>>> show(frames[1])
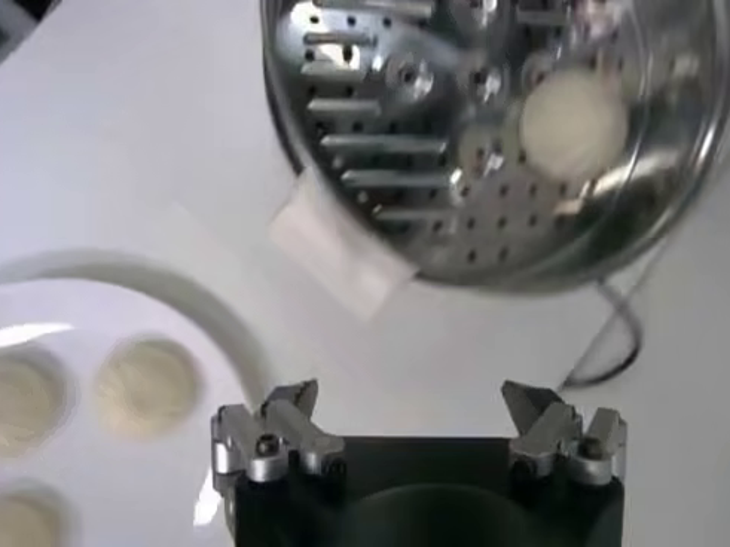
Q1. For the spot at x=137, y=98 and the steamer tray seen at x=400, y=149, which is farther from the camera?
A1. the spot at x=137, y=98

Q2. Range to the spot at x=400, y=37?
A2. roughly 33 centimeters

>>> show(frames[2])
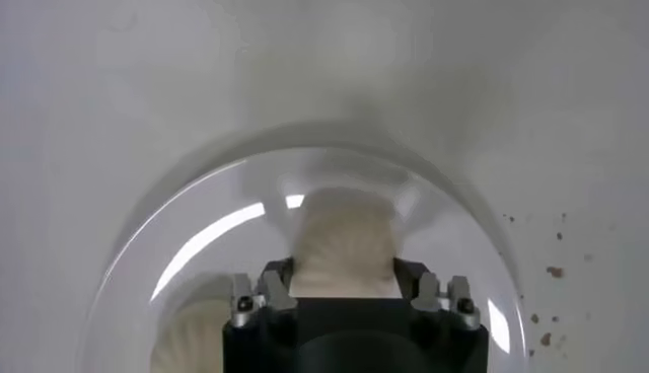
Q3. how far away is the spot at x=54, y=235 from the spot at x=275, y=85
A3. roughly 19 centimeters

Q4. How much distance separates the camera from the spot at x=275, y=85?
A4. roughly 25 centimeters

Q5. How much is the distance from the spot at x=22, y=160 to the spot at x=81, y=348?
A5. roughly 14 centimeters

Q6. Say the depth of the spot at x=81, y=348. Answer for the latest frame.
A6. roughly 22 centimeters

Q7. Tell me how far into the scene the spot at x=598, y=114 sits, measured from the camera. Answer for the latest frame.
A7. roughly 27 centimeters

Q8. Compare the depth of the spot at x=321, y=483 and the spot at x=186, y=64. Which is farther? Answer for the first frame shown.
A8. the spot at x=186, y=64

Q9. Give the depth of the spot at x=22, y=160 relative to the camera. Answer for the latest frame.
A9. roughly 24 centimeters

